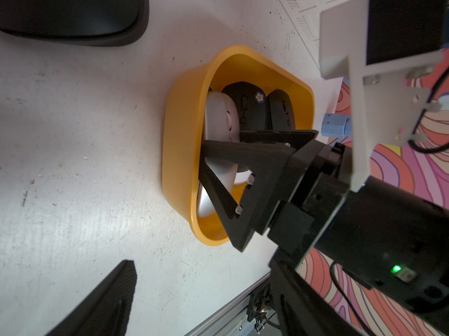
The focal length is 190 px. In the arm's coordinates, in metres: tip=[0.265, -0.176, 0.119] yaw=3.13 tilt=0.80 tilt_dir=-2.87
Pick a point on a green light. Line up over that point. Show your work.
Green light: pixel (395, 269)
Where the gripper would land: (118, 201)
Offset right in the picture ≈ 0.083 m
Offset up in the picture ≈ -0.007 m
Picture right, in the arm's axes = (cos(yaw), sin(yaw)) = (cos(3.13), sin(3.13)) = (-1.000, 0.012)
Picture up, in the arm's axes = (-sin(yaw), cos(yaw)) = (-0.012, -1.000)
Move = offset right * picture right + offset up * picture up = 0.083 * (-1.000, 0.012) + (-0.007) * (-0.012, -1.000) = (-0.083, 0.008) m
New position = tip + move = (0.265, -0.176) + (-0.083, 0.008) = (0.182, -0.168) m
Distance to move = sqrt((-0.083)^2 + 0.008^2) = 0.083 m
Lined up before the move (within 0.02 m)? 0.083 >= 0.02, so no
